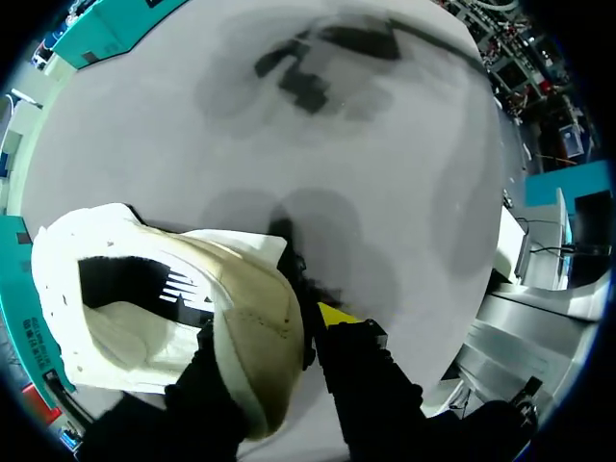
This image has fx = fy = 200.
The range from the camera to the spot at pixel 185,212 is 14.8 centimetres.
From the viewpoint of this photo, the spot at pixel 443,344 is 16.6 centimetres away.
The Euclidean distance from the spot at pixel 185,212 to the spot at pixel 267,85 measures 13.6 centimetres.
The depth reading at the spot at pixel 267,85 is 15.3 centimetres.
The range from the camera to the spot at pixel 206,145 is 15.0 centimetres.
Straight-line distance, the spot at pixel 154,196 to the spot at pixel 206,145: 6.5 centimetres.
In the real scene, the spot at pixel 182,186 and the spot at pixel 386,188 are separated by 17.3 centimetres, point to point.
